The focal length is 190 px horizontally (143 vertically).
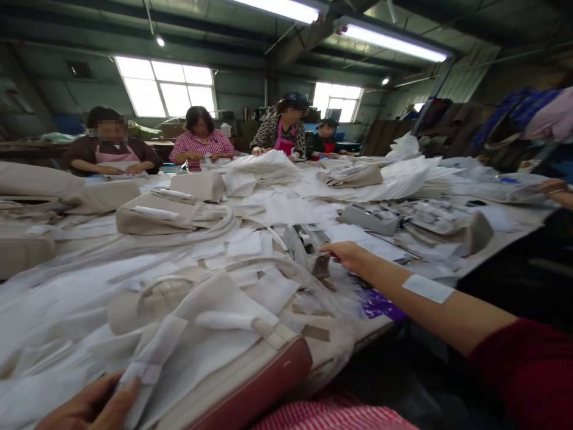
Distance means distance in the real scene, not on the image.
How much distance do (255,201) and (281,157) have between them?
0.456 metres

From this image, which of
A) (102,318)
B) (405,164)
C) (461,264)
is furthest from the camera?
(405,164)

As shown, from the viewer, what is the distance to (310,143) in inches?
88.94

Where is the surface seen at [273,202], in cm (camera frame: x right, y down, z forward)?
(-6.1, -7.2, 80.8)

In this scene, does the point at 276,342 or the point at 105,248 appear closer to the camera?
the point at 276,342

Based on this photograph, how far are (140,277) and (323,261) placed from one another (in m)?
0.476

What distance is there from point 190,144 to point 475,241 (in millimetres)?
1894

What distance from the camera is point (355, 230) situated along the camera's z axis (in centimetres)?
69.8

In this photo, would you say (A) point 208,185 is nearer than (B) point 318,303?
No

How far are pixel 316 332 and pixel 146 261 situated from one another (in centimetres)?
51.0

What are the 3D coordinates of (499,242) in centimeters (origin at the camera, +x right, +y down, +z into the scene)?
(83.4, 14.7, 79.7)

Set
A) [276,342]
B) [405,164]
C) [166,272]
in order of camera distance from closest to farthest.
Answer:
[276,342]
[166,272]
[405,164]

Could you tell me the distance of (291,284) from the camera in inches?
18.46

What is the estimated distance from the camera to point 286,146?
1.708 metres

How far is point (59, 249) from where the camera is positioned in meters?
0.527

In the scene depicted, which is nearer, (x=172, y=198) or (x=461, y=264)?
(x=461, y=264)

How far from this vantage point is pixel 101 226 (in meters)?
0.658

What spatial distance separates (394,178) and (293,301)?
0.969m

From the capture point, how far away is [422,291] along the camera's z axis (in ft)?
0.986

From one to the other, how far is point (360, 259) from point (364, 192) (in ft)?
2.118

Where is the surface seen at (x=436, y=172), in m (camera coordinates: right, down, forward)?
(0.824, -0.309, 1.094)

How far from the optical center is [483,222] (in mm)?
783

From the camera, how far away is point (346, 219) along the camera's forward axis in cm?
80.7
